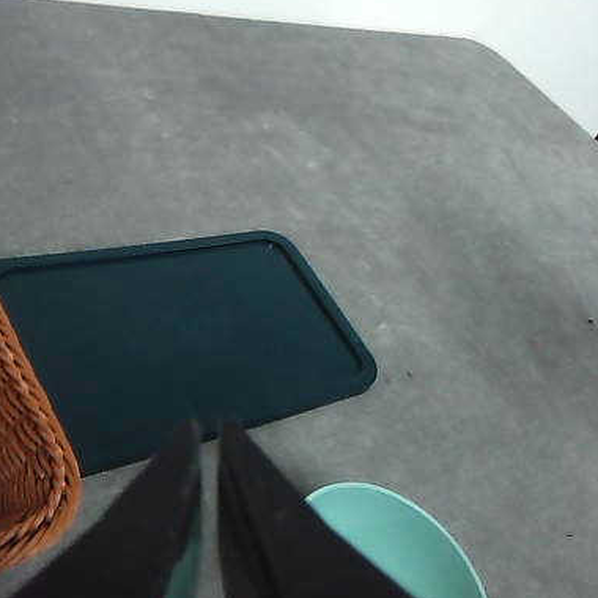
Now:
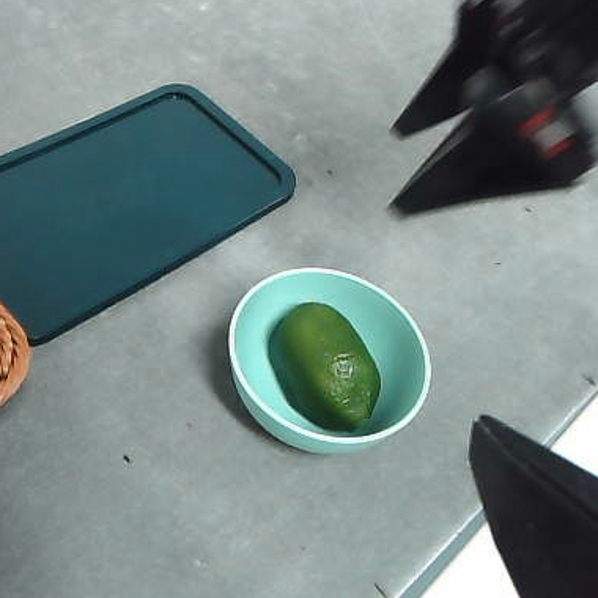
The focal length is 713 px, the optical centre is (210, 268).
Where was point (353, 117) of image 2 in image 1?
[439, 323]
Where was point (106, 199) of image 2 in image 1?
[180, 331]
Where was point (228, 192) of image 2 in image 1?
[306, 364]
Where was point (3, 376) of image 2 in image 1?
[45, 523]
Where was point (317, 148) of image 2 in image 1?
[399, 344]
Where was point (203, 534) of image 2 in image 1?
out of view
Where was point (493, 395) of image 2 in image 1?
out of view
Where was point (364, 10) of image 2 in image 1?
[462, 218]
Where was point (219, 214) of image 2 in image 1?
[292, 386]
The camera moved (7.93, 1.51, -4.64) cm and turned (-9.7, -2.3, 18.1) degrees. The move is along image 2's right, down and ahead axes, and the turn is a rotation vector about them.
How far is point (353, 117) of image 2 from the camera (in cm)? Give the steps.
In image 1: (439, 323)
Lens distortion: small
Without the rotation = (439, 323) rotated by (9.7, 2.3, -18.1) degrees = (460, 123)
Shift in x = 460 - 353 = 107 px
Pixels from centre = 460 - 210 = 250 px
Depth = (focal length * move right - pixels from centre * move ahead) / shift = (713 * 7.93 - 250 * (-4.64)) / 107 = (5654.09 - (-1160)) / 107 = 6814.09 / 107 = 63.7 cm
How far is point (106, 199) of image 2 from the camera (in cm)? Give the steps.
In image 1: (180, 331)
Lens distortion: small
Without the rotation = (180, 331) rotated by (9.7, 2.3, -18.1) degrees = (210, 214)
Shift in x = 210 - 106 = 104 px
Pixels from centre = 210 - 210 = 0 px
Depth = (focal length * move right - pixels from centre * move ahead) / shift = (713 * 7.93 - 0 * (-4.64)) / 104 = (5654.09 - 0) / 104 = 5654.09 / 104 = 54.4 cm
